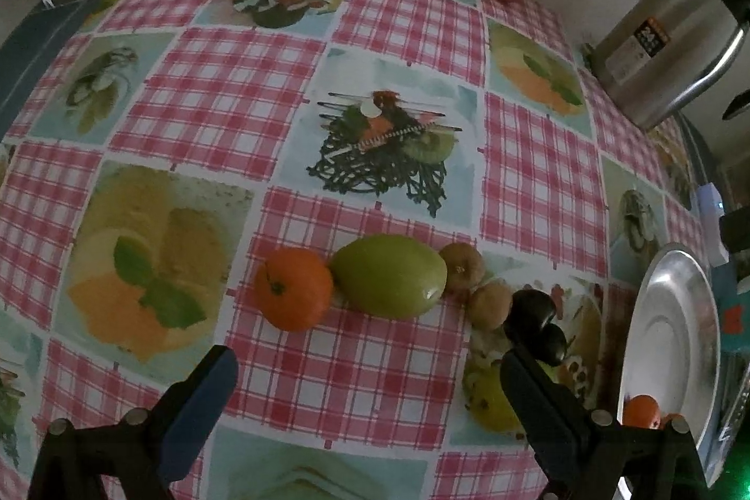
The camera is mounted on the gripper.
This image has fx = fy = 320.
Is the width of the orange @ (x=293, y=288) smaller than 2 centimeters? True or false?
False.
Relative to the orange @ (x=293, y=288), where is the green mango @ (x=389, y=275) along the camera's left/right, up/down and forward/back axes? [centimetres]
3.9 centimeters to the right, 0.5 centimeters up, 0.7 centimeters forward.
